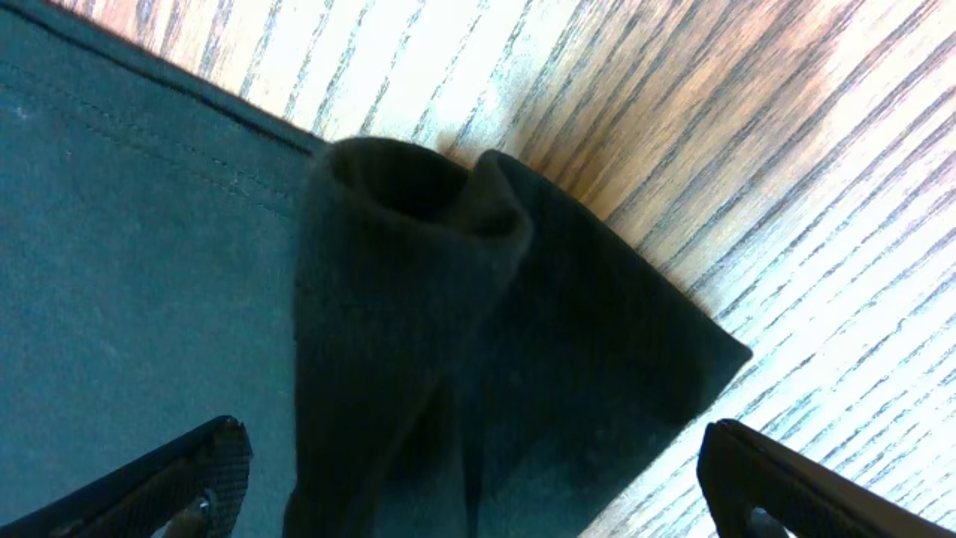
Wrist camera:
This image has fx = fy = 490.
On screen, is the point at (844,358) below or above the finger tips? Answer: Above.
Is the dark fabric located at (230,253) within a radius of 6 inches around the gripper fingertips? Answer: Yep.
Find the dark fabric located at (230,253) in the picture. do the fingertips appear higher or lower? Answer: Lower.
